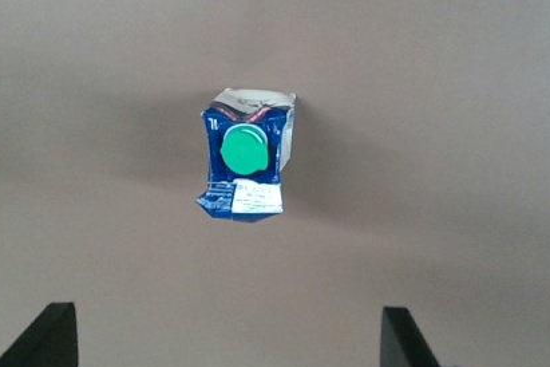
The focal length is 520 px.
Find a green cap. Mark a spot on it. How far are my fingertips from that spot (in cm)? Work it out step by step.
Where the fingertips would meet: pixel (234, 319), depth ≈ 16.4 cm
Green cap: pixel (245, 141), depth ≈ 33.7 cm
Forward = object depth - fingertip depth = 33.7 - 16.4 = 17.3 cm
Right of the fingertips ≈ -0.4 cm
Down from the fingertips ≈ -5.3 cm
Straight-line distance = √(forward² + right² + down²) = √(17.3² + (-0.4)² + (-5.3)²) = 18.1 cm
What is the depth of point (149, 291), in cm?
59.1
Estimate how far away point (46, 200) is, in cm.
58.2
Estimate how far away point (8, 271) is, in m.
0.599
